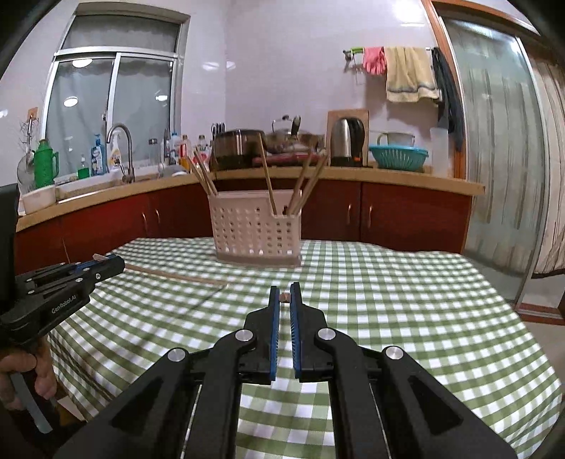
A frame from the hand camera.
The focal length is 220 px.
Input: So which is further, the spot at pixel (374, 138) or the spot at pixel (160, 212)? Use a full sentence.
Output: Checking the spot at pixel (374, 138) against the spot at pixel (160, 212), the farther from the camera turns out to be the spot at pixel (374, 138).
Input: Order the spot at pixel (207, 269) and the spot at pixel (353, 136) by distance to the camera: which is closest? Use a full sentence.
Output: Of the spot at pixel (207, 269) and the spot at pixel (353, 136), the lower depth value goes to the spot at pixel (207, 269).
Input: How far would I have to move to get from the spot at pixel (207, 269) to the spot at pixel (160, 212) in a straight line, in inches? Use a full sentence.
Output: The vector from the spot at pixel (207, 269) to the spot at pixel (160, 212) has a length of 22.2in.
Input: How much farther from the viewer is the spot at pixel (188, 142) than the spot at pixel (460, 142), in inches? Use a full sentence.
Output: The range offset of the spot at pixel (188, 142) beyond the spot at pixel (460, 142) is 21.0in.
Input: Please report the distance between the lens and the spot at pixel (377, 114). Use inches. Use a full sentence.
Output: The z-distance from the camera to the spot at pixel (377, 114) is 40.6in.
